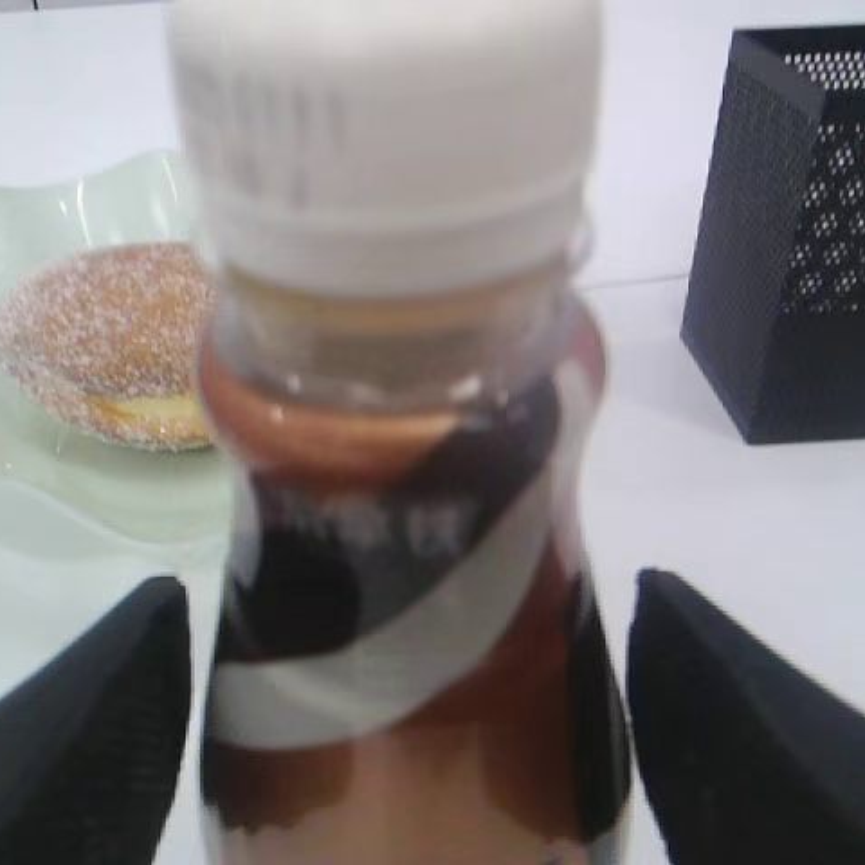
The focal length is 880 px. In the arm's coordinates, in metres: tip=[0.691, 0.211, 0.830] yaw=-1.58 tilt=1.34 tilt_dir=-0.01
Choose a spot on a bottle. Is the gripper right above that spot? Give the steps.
Bottle: pixel (417, 710)
Going straight down, the gripper lands: below the image
Offset right in the image ≈ 0.001 m
Offset up in the image ≈ -0.031 m (measured parallel to the ground, though from here the point appears above the landing spot)
Image right, in the arm's axes = (cos(yaw), sin(yaw)) = (cos(-1.58), sin(-1.58)) = (-0.009, -1.000)
Image up, in the arm's axes = (-sin(yaw), cos(yaw)) = (1.000, -0.009)
Move = offset right × image right + offset up × image up = 0.001 × (-0.009, -1.000) + (-0.031) × (1.000, -0.009) = (-0.031, -0.001) m
Target = tip + move = (0.691, 0.211) + (-0.031, -0.001) = (0.660, 0.210) m
Length of the move = √((-0.031)² + (-0.001)²) = 0.031 m
Lined up (within 0.02 m)? 0.031 ≥ 0.02, so no
